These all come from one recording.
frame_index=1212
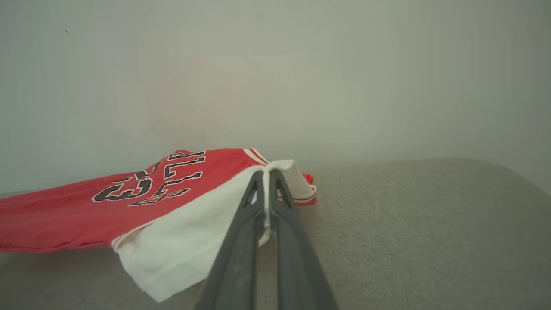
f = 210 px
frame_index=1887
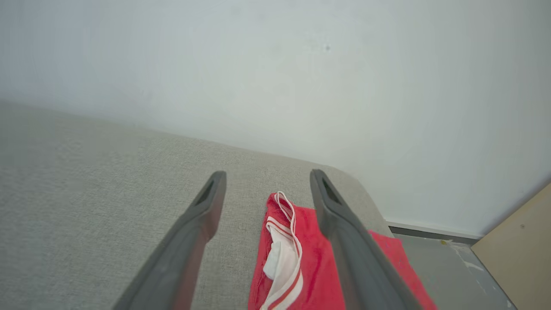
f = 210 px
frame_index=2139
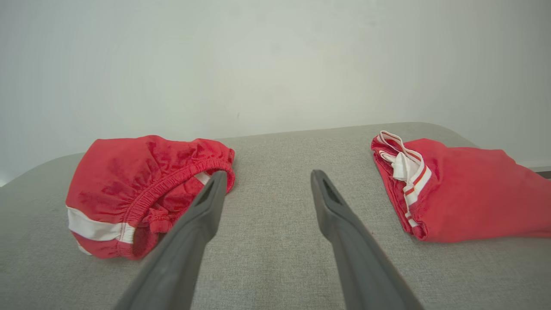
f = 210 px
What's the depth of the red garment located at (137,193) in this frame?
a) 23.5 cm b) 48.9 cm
a
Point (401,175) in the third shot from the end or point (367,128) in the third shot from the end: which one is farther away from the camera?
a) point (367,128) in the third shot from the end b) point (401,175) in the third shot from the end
a
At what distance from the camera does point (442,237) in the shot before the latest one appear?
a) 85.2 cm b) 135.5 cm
a
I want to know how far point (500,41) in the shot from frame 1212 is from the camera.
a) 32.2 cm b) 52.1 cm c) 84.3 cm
a
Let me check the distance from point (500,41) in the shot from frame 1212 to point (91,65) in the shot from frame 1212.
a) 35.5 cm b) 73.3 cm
b
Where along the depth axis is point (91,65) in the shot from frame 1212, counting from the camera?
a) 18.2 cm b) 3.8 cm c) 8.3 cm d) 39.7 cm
d
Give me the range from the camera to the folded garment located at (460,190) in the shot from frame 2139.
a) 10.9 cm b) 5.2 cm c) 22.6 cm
c
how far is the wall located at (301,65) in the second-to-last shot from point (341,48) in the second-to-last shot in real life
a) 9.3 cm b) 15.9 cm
a
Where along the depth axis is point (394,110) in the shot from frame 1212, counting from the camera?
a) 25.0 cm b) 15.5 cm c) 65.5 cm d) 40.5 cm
d
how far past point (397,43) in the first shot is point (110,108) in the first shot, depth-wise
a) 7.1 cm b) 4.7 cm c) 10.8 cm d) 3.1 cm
c
